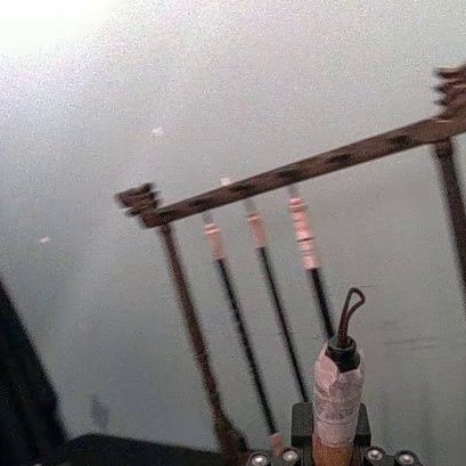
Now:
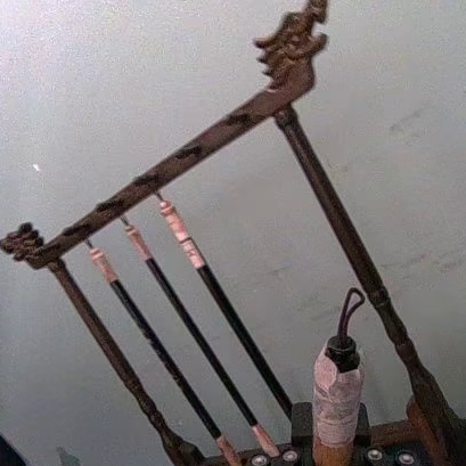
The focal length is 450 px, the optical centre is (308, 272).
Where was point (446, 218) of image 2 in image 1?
out of view
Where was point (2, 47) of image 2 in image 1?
[163, 17]
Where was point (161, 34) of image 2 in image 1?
[318, 38]
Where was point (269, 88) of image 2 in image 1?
[437, 118]
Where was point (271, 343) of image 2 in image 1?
hidden
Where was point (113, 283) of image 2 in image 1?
[217, 260]
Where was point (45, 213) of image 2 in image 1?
[152, 176]
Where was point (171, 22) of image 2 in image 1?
[332, 29]
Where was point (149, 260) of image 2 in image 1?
[261, 248]
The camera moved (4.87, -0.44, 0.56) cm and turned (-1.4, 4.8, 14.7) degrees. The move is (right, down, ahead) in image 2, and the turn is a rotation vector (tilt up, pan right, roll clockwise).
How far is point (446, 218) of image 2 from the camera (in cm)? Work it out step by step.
Match in image 1: out of view, so can't triangulate
Depth ≈ 36.1 cm
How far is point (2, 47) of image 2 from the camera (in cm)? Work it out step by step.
Match in image 1: (163, 17)
Lens distortion: small
Corrected for the turn = (163, 17) rotated by (1.4, -4.8, -14.7) degrees = (53, 45)
Parallax in x = 53 - 2 = 51 px
Pixels from centre = 53 - 308 = -255 px
Depth = (focal length * move right - pixels from centre * move ahead) / parallax = (450 * 4.87 - (-255) * 0.56) / 51 = (2191.5 - (-142.8)) / 51 = 2334.3 / 51 = 45.8 cm
